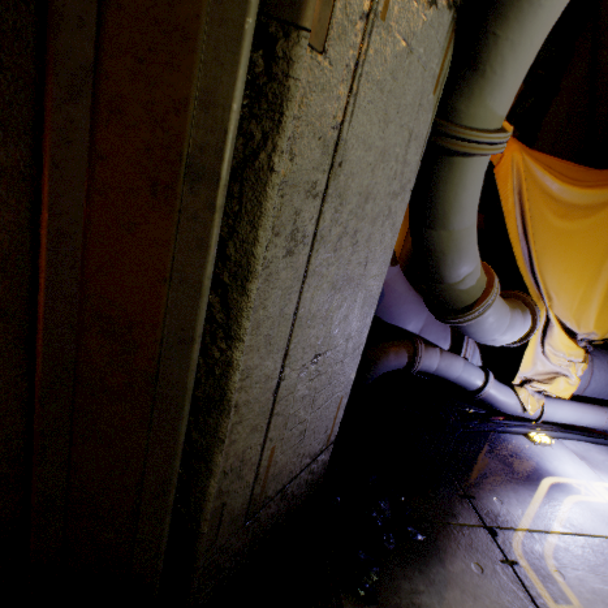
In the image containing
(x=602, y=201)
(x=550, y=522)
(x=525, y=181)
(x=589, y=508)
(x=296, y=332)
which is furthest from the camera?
(x=602, y=201)

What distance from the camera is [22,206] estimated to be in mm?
938

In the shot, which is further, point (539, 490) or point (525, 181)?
point (525, 181)

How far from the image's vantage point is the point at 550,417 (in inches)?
154

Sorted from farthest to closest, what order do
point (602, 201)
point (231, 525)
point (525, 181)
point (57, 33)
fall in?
point (602, 201) > point (525, 181) > point (231, 525) > point (57, 33)

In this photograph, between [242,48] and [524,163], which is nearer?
[242,48]

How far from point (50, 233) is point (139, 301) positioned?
0.22 m

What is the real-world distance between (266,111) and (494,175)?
326cm

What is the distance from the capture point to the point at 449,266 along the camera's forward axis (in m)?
2.36

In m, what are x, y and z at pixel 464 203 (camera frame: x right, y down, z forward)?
(0.82, -0.50, 2.12)

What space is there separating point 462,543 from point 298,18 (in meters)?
2.61

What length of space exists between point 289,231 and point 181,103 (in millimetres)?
426

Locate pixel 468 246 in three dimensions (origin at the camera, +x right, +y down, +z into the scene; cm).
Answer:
(92, -31, 231)

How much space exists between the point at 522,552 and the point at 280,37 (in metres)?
2.83

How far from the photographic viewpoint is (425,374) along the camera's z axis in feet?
13.8

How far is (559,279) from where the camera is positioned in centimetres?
382

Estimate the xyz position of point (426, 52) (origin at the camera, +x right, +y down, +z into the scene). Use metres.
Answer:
(0.45, -0.92, 1.56)

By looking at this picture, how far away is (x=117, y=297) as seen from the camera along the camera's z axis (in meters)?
0.97

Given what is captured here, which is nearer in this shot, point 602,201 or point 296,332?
point 296,332

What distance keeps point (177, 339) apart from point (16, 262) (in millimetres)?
392

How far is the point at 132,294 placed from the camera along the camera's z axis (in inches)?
38.3

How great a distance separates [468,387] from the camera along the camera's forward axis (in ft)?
12.2

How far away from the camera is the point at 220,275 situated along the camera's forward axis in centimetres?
103
